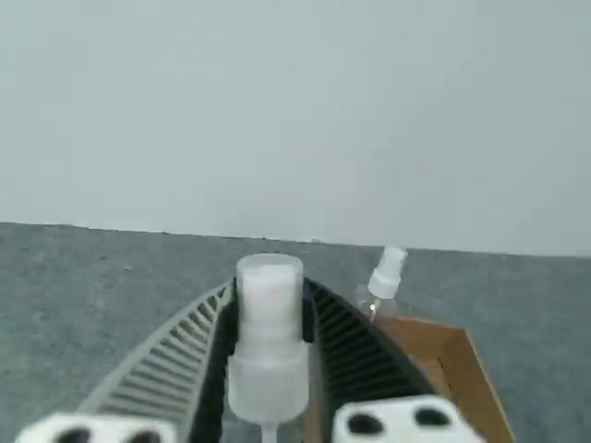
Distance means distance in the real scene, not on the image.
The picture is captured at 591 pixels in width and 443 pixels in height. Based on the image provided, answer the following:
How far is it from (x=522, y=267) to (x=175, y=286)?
1.831 feet

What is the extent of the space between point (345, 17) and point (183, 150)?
0.24 meters

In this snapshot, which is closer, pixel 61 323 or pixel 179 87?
pixel 61 323

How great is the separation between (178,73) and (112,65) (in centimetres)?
6.8

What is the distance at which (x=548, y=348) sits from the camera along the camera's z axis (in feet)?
1.75

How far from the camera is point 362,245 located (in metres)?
0.65

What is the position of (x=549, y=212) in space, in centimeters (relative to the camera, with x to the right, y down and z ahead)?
(41.4, -2.1, 67.7)

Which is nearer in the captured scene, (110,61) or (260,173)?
(110,61)

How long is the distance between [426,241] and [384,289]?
324mm

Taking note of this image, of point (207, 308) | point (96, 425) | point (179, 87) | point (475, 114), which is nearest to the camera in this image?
point (96, 425)

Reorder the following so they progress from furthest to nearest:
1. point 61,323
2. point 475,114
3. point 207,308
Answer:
point 475,114
point 61,323
point 207,308

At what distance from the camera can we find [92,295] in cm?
44.5

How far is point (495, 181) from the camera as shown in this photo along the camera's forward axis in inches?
24.52

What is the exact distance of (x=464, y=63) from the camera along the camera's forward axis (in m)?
0.50

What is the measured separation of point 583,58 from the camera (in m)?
0.52

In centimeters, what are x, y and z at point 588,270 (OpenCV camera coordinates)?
(51.9, 7.9, 73.5)

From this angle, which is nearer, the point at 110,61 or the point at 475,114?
the point at 110,61

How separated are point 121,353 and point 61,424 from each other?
1.167 ft

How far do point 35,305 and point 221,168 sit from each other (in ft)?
0.83

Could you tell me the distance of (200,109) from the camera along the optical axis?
0.49 metres

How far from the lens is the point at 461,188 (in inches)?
24.51

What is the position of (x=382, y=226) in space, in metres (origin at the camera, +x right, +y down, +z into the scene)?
(0.136, 0.001, 0.637)

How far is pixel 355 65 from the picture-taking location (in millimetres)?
487
